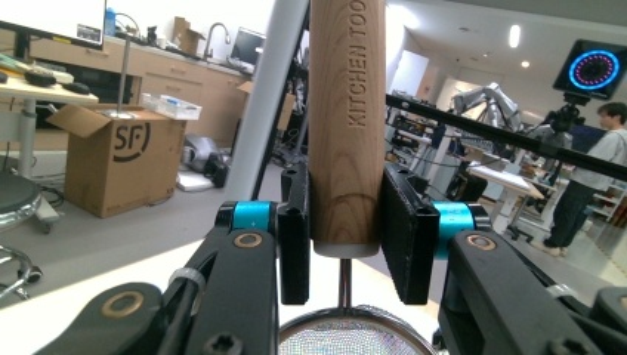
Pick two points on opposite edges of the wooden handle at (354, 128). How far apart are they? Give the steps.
Actual span ≈ 2.0 cm
Endpoints: (309, 128), (383, 129)
Span in pixels = √((383 - 309)² + (129 - 128)²) = 74 px
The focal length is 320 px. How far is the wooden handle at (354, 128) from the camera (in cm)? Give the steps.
Distance from the camera = focal length · actual span / span in pixels = 320 · 2.0 / 74 = 8.6 cm
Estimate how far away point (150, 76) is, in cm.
257.7
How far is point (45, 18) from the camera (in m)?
1.387
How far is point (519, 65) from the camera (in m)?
4.588
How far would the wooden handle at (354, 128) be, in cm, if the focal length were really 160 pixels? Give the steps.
Distance from the camera = focal length · actual span / span in pixels = 160 · 2.0 / 74 = 4.3 cm
